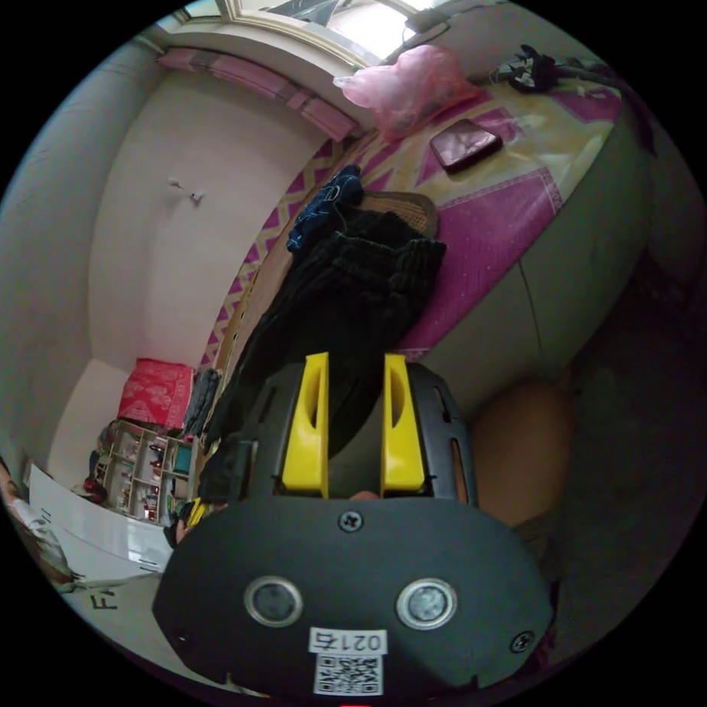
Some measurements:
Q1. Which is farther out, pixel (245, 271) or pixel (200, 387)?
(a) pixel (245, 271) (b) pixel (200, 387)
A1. a

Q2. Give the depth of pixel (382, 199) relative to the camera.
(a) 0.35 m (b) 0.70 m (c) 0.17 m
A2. a

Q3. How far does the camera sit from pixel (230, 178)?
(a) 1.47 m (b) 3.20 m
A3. a

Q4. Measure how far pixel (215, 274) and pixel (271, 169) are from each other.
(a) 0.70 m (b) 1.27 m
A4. b

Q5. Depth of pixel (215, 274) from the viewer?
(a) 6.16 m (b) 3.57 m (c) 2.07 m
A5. c

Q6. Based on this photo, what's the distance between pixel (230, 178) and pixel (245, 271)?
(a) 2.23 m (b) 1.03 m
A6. b

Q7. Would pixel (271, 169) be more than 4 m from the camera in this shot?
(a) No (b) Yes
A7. a

